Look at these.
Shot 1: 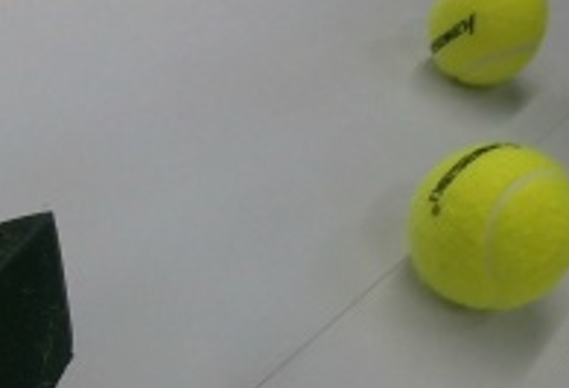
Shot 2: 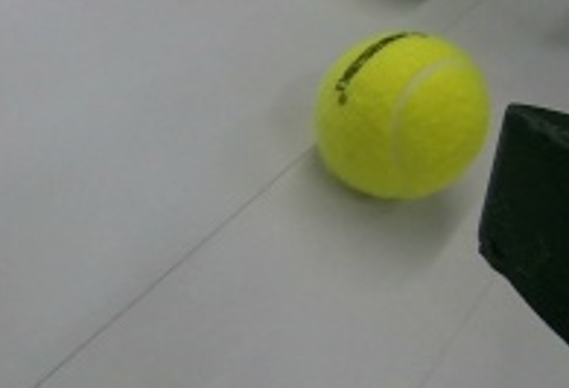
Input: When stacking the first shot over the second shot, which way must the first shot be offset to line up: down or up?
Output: Up.
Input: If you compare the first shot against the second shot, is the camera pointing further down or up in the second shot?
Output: Down.
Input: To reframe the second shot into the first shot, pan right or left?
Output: Left.
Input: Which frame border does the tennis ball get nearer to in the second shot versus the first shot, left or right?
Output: Left.
